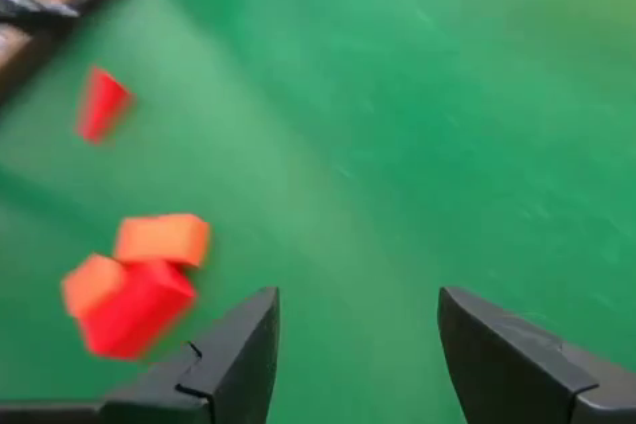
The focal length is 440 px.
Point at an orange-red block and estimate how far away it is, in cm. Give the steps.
Pixel: (132, 318)
Opposite edges: (118, 292), (160, 334)
Size in pixels = √((160 − 118)² + (334 − 292)²) = 59 px
True size ≈ 3.6 cm
Distance = focal length × true size ÷ size in pixels = 440 × 3.6 ÷ 59 = 26.8 cm
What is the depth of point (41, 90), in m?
0.48
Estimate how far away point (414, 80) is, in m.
0.26
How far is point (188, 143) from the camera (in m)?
0.33
